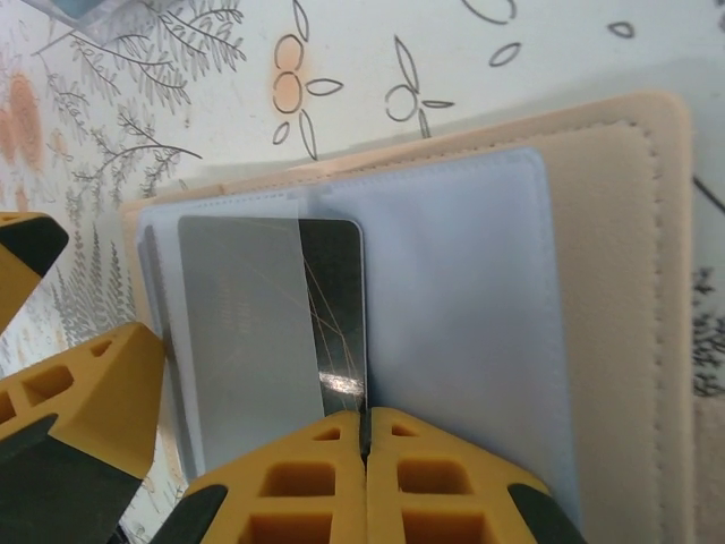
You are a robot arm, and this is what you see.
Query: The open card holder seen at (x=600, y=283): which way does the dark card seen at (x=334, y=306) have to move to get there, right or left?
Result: right
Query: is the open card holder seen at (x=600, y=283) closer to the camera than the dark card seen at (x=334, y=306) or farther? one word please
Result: closer
